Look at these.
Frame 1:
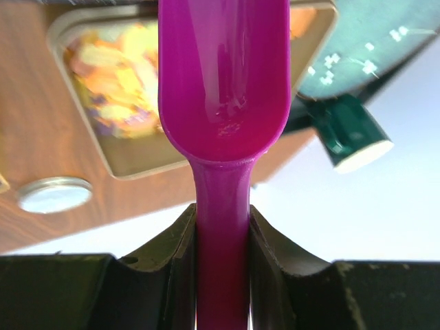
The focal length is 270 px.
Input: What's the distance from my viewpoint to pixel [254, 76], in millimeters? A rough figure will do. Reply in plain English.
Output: That's 104mm.
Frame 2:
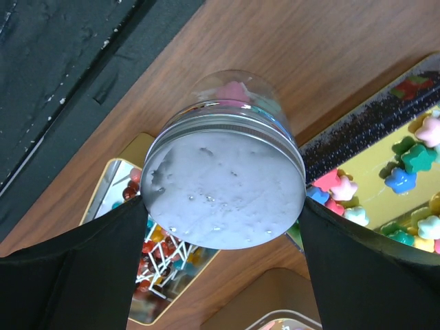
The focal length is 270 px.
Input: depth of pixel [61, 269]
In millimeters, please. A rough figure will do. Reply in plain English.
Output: The depth is 70mm.
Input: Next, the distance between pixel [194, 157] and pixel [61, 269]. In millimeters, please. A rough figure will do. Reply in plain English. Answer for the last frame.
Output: roughly 66mm
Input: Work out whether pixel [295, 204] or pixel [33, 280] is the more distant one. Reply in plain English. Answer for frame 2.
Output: Pixel [295, 204] is farther.
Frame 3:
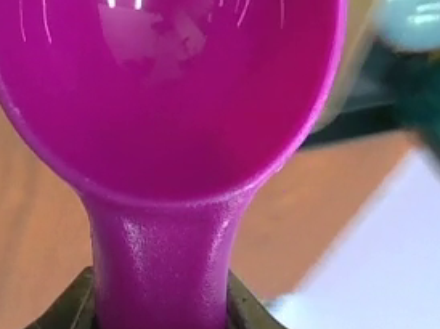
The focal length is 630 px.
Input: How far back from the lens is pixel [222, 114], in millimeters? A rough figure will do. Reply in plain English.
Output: 101mm.
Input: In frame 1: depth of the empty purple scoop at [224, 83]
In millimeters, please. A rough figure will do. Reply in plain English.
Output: Around 105mm.
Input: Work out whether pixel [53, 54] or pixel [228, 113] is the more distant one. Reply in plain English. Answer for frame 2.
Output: Pixel [53, 54] is more distant.
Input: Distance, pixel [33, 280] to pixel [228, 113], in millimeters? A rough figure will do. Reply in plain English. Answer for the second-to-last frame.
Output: Roughly 91mm.
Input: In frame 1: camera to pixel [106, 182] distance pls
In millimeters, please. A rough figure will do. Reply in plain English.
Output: Its depth is about 412mm.
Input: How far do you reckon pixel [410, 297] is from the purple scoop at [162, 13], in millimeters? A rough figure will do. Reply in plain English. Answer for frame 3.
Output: That's roughly 666mm.
